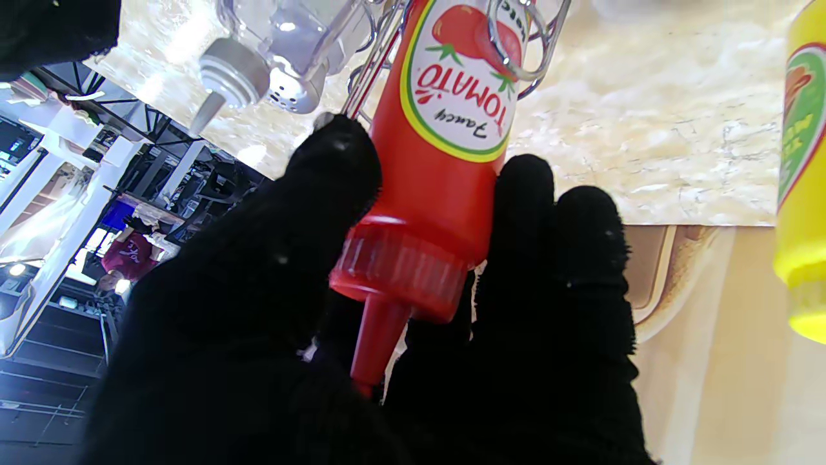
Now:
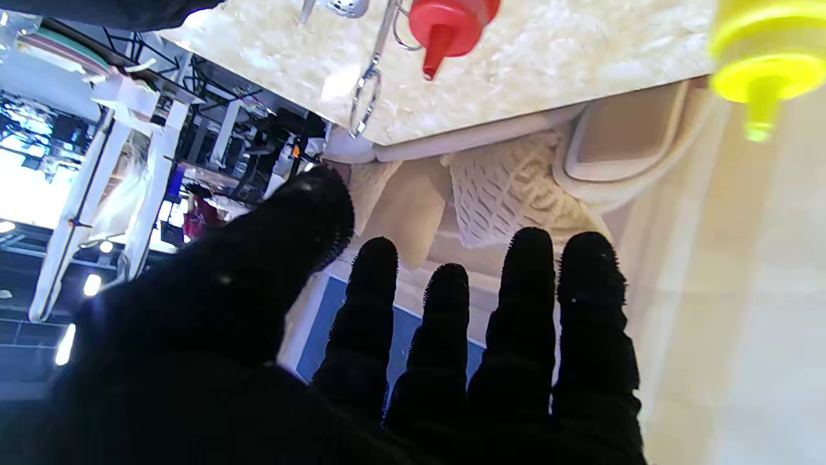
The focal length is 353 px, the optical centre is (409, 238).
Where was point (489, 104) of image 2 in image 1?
hidden
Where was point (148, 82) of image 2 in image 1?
[90, 114]
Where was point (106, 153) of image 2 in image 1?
[39, 171]
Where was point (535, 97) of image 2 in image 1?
hidden
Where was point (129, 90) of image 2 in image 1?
[67, 118]
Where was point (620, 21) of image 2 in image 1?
[613, 160]
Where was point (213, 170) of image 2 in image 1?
[158, 207]
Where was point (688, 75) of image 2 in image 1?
[676, 221]
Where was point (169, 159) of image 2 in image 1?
[109, 189]
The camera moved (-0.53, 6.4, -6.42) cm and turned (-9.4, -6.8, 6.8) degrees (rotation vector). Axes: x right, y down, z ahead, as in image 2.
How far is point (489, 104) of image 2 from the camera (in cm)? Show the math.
Match in image 1: hidden, so can't triangulate
Depth by eye: about 48.9 cm
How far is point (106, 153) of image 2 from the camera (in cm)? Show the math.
Match in image 1: (39, 171)
Lens distortion: small
With the camera's turn undone = (39, 171) rotated by (9.4, 6.8, -6.8) degrees = (100, 159)
Disparity in x = 100 - 106 = -6 px, too small to triangulate
Depth by eye: about 193.4 cm
